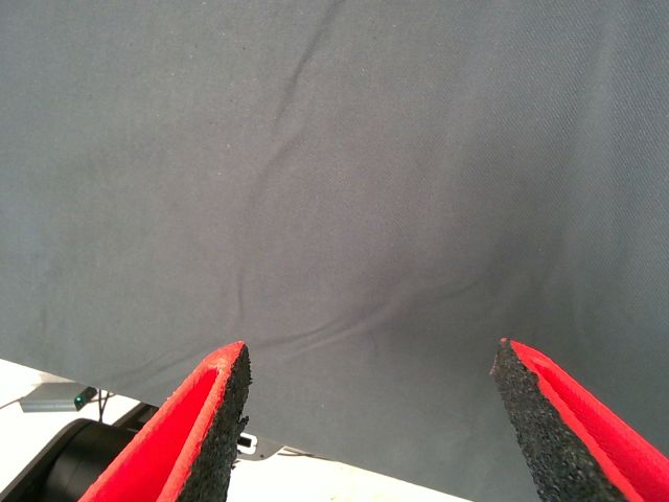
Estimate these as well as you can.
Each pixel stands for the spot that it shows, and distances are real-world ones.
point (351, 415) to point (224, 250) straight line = 0.12 m
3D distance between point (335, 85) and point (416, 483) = 0.23 m
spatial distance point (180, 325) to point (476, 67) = 0.20 m
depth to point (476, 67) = 0.18 m
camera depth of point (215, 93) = 0.19 m
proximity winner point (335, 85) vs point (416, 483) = point (335, 85)
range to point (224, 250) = 0.22 m
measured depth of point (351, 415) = 0.24 m
